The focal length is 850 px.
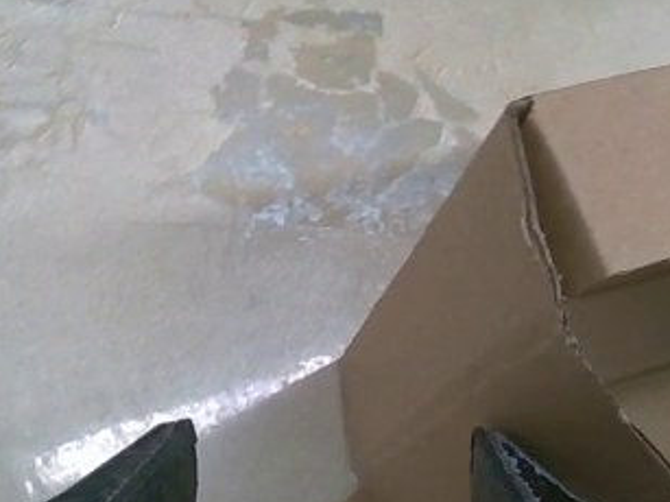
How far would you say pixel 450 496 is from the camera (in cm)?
18.3

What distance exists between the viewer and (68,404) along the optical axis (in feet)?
0.70

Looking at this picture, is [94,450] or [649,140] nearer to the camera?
[649,140]

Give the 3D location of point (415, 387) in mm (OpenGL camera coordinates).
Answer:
(17, -28, -174)

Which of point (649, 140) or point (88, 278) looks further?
point (88, 278)

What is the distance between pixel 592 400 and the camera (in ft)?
0.41

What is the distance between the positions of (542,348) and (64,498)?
2.76 inches

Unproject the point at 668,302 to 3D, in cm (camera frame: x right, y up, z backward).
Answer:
(10.7, -1.6, -26.7)

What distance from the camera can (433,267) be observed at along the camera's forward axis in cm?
16.1

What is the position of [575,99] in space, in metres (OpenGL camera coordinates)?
(0.036, 0.022, -0.126)

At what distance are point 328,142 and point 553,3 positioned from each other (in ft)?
0.37

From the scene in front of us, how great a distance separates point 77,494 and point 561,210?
77 mm

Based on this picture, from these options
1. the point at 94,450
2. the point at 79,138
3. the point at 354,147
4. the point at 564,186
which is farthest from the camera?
the point at 354,147

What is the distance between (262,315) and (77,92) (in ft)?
0.27

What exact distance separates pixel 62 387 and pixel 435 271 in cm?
10.7

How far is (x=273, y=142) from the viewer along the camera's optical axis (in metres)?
0.26

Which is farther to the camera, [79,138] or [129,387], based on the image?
[79,138]

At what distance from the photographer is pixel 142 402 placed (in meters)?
0.22

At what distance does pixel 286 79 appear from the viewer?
26.8cm

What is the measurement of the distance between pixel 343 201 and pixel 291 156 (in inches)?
0.82

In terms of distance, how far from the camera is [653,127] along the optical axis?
126 mm

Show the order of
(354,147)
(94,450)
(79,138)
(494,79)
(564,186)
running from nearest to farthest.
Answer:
(564,186)
(94,450)
(79,138)
(354,147)
(494,79)

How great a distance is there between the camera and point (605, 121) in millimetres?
126
